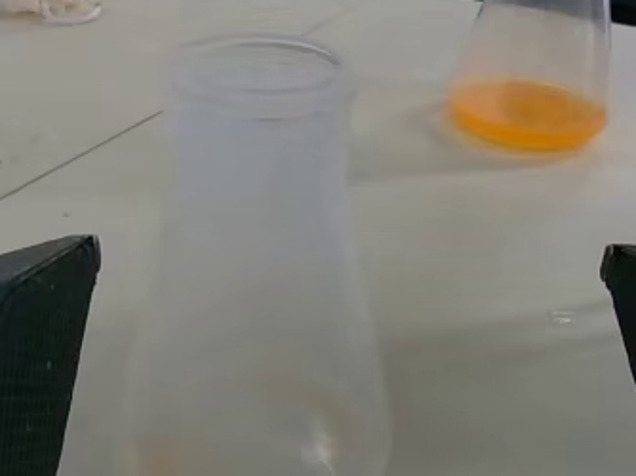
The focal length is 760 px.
Estimate depth: point 488,364. Reply in plain English.
=> The depth of point 488,364 is 26.7cm.
Depth check: which is nearer the camera, the orange liquid at 526,115 or point 478,341? Reply in plain English.
=> In the comparison between the orange liquid at 526,115 and point 478,341, the closer to the camera is point 478,341.
How far from the camera would you say point 389,179 is? Reply in plain English.
=> Looking through the camera, point 389,179 is about 39.2cm away.
